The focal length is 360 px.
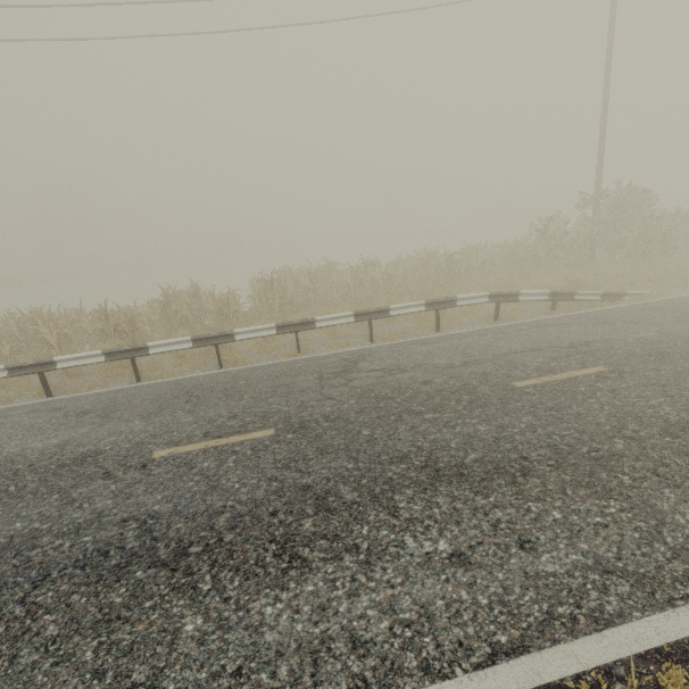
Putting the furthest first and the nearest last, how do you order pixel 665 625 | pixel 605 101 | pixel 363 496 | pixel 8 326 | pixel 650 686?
1. pixel 605 101
2. pixel 8 326
3. pixel 363 496
4. pixel 665 625
5. pixel 650 686

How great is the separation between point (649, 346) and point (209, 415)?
27.9 ft

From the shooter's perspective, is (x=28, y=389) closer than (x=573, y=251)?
Yes

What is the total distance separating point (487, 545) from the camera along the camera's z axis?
3.38m

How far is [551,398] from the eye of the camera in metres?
5.72

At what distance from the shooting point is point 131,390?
26.3ft

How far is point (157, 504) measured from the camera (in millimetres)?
4228

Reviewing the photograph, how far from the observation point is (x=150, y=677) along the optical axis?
2.58m

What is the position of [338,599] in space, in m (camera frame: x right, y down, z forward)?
(-0.06, 2.13, 3.00)

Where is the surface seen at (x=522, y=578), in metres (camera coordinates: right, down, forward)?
(1.49, 1.97, 3.07)

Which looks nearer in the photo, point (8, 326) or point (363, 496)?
point (363, 496)

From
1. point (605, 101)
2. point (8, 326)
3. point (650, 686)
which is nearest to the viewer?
point (650, 686)

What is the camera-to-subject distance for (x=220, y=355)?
365 inches

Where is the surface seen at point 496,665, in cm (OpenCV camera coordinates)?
(105, 223, 251)

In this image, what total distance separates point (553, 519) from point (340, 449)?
98.9 inches

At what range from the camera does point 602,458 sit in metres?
4.33

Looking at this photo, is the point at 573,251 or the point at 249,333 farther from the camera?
the point at 573,251

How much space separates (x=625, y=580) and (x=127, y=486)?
5.34 metres

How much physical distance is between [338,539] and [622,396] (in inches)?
191

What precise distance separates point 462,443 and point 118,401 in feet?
22.0

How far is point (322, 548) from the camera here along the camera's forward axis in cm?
348

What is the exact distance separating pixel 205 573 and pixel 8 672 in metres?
1.46
